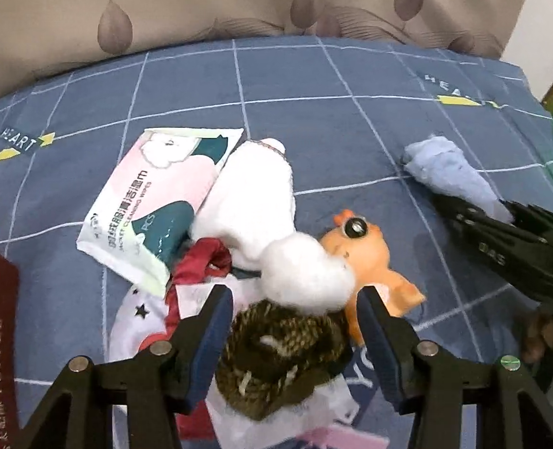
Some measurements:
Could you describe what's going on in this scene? A small pile of mixed items, including a packet with Chinese writing, an orange toy and some white and brown things, sits on a blue cloth with a pale grid pattern. Black gripper fingers reach in from the bottom, and another dark mechanical arm is at the right near a bluish-grey crumpled item.
In three-dimensional space, how far apart are the white sock at (x=251, y=193) and the red cloth at (x=203, y=265) in centimetres? Leave out the unit. 5.2
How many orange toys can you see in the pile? There is one orange toy.
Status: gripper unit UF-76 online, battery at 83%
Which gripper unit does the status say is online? UF-76
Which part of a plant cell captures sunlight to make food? The chloroplast
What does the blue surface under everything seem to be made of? Fabric
Who's closer to the camera, the white sock at (x=251, y=193) or the point at (x=304, y=274)? point at (x=304, y=274)
